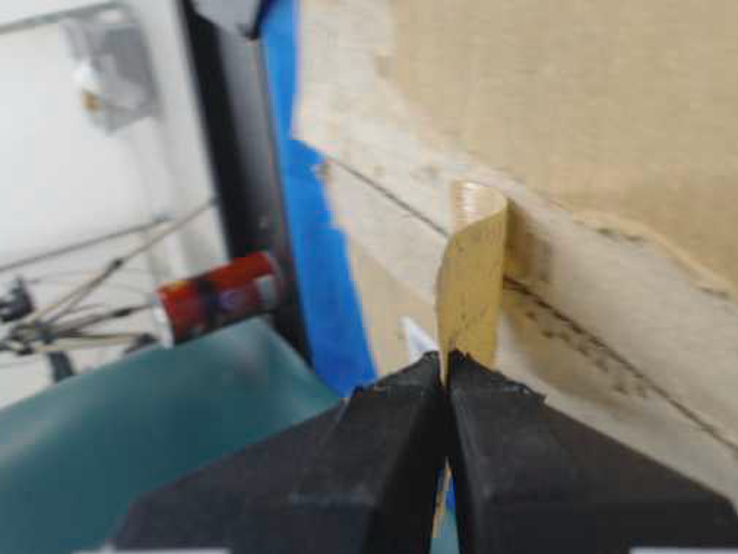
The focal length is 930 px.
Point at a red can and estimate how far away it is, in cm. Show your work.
Location: (246, 288)
Endpoints: (159, 318), (282, 275)
Size in pixels = sqrt((282 - 159)^2 + (318 - 275)^2) = 130 px
Real size ≈ 11.1 cm
Depth = focal length * real size / size in pixels = 930 * 11.1 / 130 = 79.4 cm
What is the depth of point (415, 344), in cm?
26.3
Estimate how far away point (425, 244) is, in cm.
22.0
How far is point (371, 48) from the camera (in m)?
0.21
